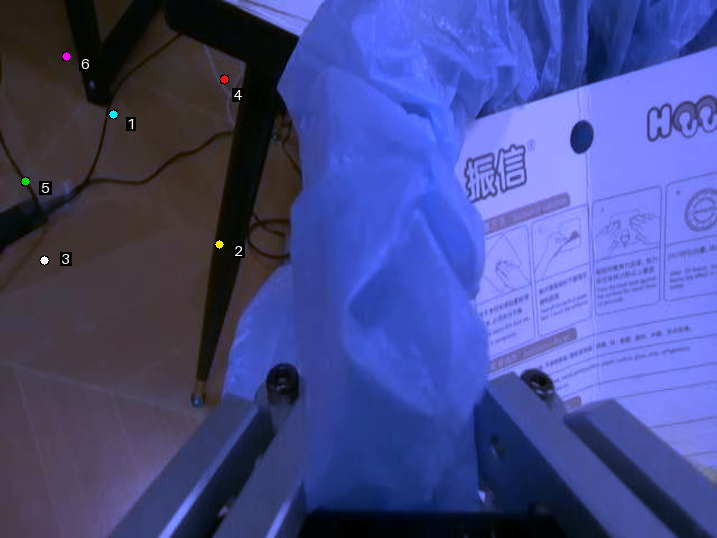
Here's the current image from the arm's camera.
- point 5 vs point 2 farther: Point 5
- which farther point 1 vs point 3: Point 1
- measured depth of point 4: 53.7 inches
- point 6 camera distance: 46.3 inches
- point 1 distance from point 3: 17.0 inches
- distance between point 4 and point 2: 39.0 inches
